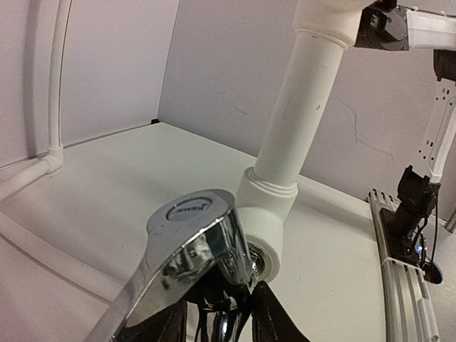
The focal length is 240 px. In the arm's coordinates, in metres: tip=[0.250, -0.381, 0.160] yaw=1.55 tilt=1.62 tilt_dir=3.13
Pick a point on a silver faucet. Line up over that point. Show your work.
Silver faucet: at (197, 241)
Spot straight below the gripper: (222, 289)
Error right in the image ≈ -0.016 m
Error up in the image ≈ -0.015 m (as if seen from straight overhead; perspective puts the point's pixel above the landing spot)
Image right, in the arm's axes = (cos(yaw), sin(yaw)) = (cos(1.55), sin(1.55)) = (0.021, 1.000)
Image up, in the arm's axes = (-sin(yaw), cos(yaw)) = (-1.000, 0.021)
Move = error right · image right + error up · image up = -0.016 · (0.021, 1.000) + (-0.015) · (-1.000, 0.021) = (0.015, -0.016) m
Goal = tip + move = (0.250, -0.381) + (0.015, -0.016) = (0.265, -0.397) m
Length of the move = √(0.015² + (-0.016)²) = 0.022 m
Already lined up (within 0.02 m)? 0.022 ≥ 0.02, so no
